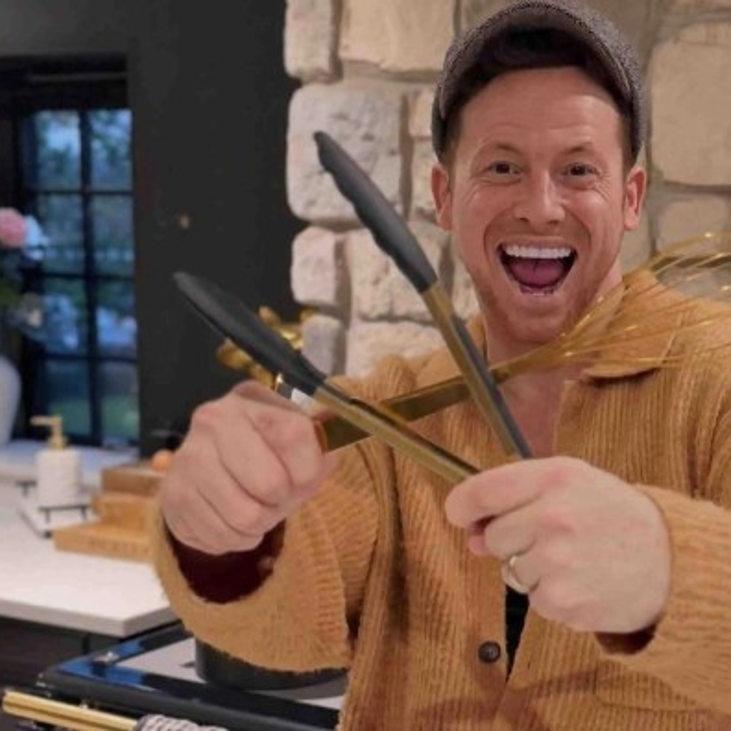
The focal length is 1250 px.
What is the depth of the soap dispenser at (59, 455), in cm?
213.5
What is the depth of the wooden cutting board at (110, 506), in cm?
197.1
